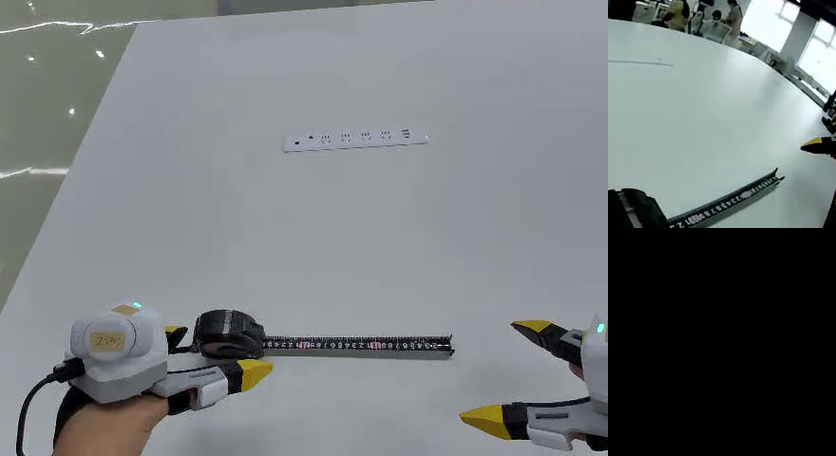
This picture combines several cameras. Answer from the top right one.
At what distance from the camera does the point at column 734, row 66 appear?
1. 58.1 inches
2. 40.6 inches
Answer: 2. 40.6 inches
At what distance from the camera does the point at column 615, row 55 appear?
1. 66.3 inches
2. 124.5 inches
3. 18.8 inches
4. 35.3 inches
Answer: 3. 18.8 inches
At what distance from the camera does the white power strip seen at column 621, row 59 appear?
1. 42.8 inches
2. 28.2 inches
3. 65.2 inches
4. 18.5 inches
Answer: 4. 18.5 inches
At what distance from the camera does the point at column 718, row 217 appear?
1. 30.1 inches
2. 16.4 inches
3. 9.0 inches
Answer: 3. 9.0 inches
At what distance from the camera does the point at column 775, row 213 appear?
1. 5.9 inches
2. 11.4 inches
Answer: 2. 11.4 inches
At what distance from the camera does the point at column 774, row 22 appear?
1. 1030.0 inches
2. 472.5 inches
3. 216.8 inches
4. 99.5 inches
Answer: 3. 216.8 inches
